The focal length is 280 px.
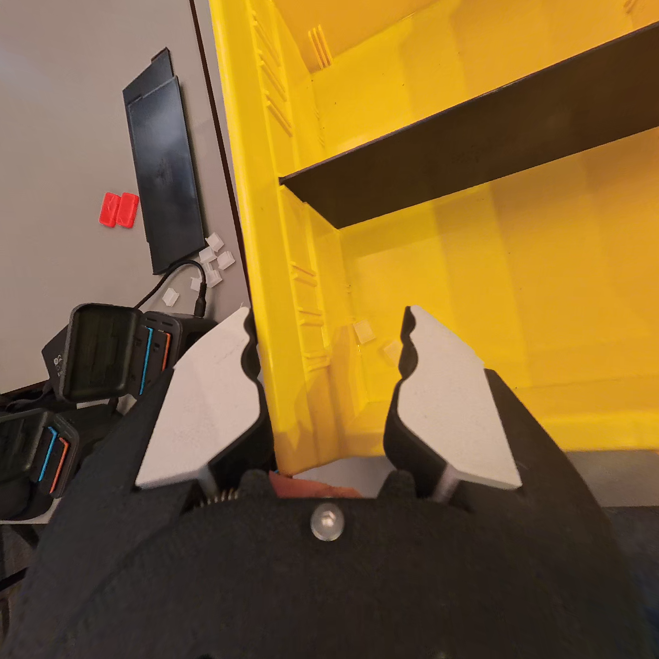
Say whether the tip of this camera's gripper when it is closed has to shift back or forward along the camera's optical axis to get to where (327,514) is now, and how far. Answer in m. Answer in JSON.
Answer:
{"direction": "back", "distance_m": 0.092}

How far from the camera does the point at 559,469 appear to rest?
60 mm

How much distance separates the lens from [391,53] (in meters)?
0.191

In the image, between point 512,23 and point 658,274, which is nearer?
point 658,274

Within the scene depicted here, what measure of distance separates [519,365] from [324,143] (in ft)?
0.666

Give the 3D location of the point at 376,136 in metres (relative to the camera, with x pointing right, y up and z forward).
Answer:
(0.033, 0.136, 0.194)

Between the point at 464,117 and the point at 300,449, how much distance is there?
6.29 inches

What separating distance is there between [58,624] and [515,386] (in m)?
0.195

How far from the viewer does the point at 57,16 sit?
352 mm

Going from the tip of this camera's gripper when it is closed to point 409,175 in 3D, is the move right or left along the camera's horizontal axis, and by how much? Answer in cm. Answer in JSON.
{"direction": "right", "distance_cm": 4.4}

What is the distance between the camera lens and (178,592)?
0.041 meters

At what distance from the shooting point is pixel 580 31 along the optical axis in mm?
156

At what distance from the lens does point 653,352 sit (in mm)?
145

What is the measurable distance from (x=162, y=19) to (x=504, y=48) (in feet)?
1.122

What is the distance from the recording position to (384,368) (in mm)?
193

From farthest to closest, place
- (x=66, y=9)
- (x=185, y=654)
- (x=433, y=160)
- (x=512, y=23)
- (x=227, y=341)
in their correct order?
(x=66, y=9), (x=512, y=23), (x=433, y=160), (x=227, y=341), (x=185, y=654)

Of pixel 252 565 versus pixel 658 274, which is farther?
pixel 658 274

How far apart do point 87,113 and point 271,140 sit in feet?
1.196

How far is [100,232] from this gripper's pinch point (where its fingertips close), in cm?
34.2

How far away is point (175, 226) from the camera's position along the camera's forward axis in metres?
0.280

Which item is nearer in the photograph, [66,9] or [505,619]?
[505,619]

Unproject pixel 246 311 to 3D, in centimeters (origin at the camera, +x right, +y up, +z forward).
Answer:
(-3.5, 0.8, 11.7)

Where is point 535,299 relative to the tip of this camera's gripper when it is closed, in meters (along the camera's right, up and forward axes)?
(0.121, 0.007, 0.020)

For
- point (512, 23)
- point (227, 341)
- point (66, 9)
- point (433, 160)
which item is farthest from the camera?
point (66, 9)

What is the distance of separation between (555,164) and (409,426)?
185 millimetres

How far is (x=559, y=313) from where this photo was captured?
0.159 meters

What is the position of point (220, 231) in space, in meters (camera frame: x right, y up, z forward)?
(-0.105, 0.094, 0.265)
